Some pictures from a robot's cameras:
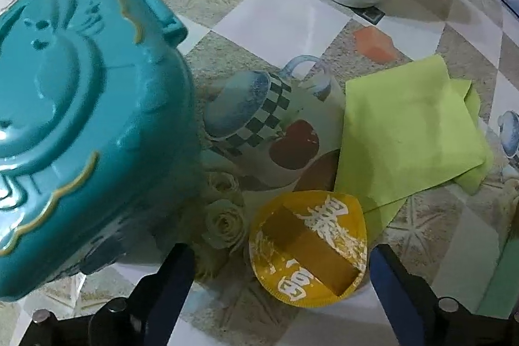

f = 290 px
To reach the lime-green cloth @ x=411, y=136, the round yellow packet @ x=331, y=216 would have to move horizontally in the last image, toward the right.
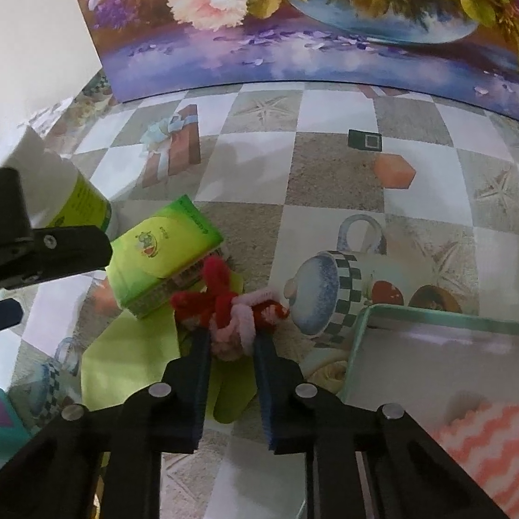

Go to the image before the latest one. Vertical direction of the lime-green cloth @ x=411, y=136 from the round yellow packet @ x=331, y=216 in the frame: up
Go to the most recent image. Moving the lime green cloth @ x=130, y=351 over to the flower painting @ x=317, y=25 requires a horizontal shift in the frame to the right.
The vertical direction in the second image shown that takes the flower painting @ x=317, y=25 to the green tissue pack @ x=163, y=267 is down.
